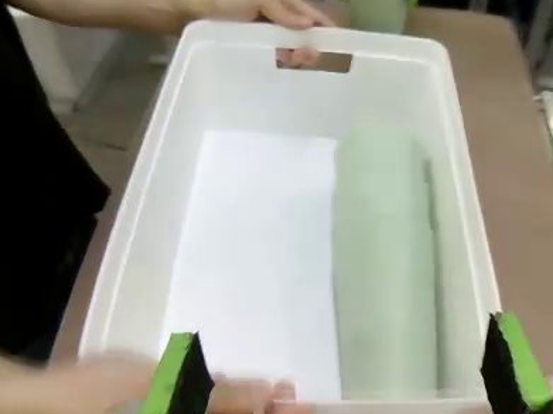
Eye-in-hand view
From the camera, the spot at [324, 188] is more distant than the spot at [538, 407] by 47 cm.
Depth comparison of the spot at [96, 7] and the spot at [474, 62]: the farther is the spot at [474, 62].
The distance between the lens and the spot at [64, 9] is 53 cm.
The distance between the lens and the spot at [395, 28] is 56 cm.
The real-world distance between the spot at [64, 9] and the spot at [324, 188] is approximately 37 cm.
